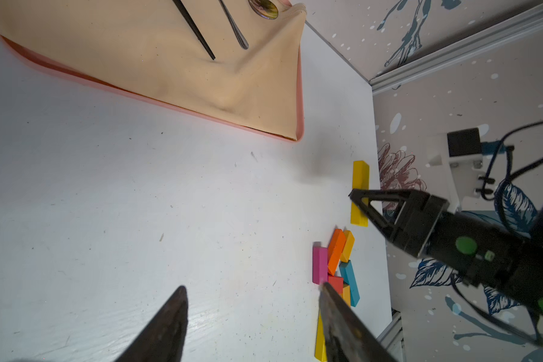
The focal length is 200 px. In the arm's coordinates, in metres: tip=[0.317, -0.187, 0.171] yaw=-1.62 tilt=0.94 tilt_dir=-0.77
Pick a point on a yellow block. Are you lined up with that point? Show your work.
Yellow block: at (344, 257)
Where the gripper would land, going straight down: (150, 251)
Error right in the picture ~ 0.380 m
Error up in the picture ~ -0.046 m
Picture right, in the arm's axes = (cos(yaw), sin(yaw)) = (cos(-1.62), sin(-1.62)) = (-0.049, -0.999)
Picture up, in the arm's axes = (-sin(yaw), cos(yaw)) = (0.999, -0.049)
Move = error right * picture right + error up * picture up = 0.380 * (-0.049, -0.999) + (-0.046) * (0.999, -0.049) = (-0.065, -0.377) m
Goal = tip + move = (0.317, -0.187) + (-0.065, -0.377) = (0.252, -0.564) m
Distance to move = sqrt((-0.065)**2 + (-0.377)**2) = 0.383 m
Lined up (within 0.02 m)? 0.383 >= 0.02, so no
